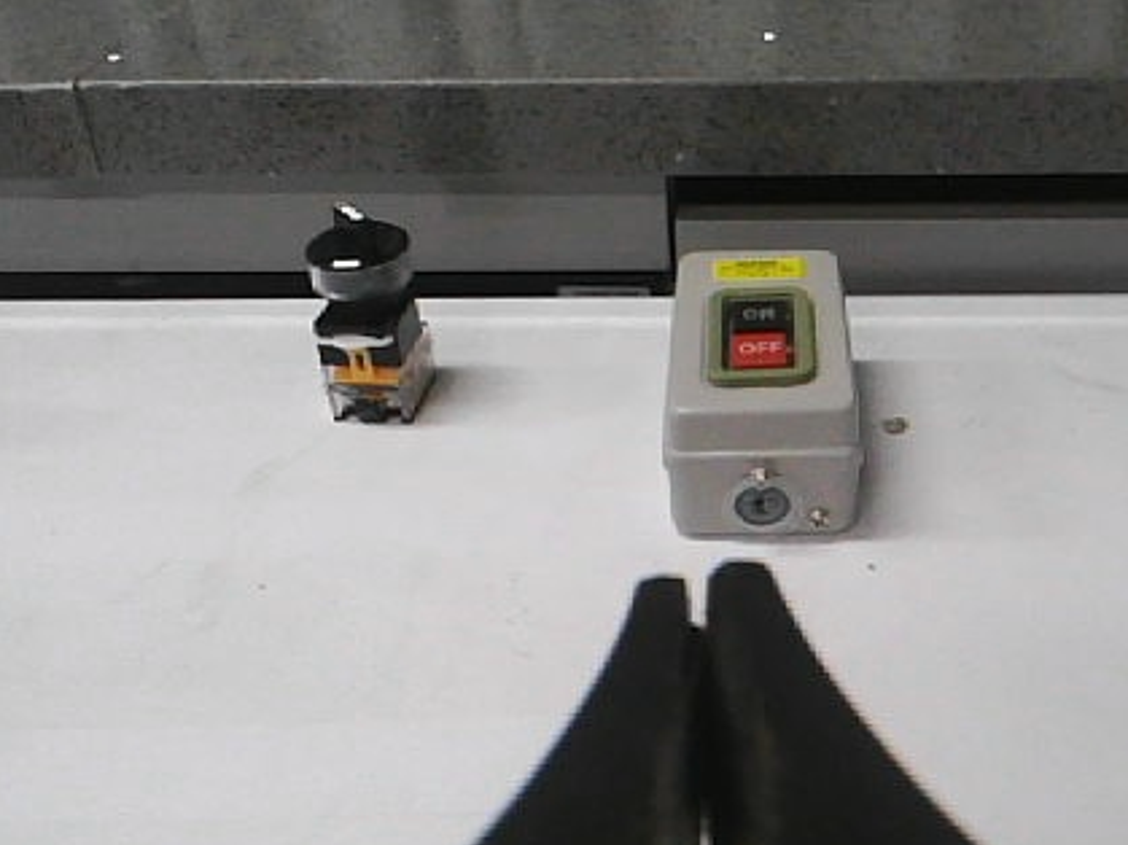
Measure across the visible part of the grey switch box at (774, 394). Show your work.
True size ≈ 5.5 cm
Endpoints: (668, 394), (857, 394)
Size in the image = 857 − 668 = 189 px
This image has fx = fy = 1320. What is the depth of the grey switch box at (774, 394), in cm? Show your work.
Distance = focal length × true size ÷ size in the image = 1320 × 5.5 ÷ 189 = 38.4 cm
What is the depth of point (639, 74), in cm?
49.5
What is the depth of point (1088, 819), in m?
0.32
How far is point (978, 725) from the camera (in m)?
0.34
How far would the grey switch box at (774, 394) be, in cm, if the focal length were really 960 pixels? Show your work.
Distance = focal length × true size ÷ size in the image = 960 × 5.5 ÷ 189 = 27.9 cm
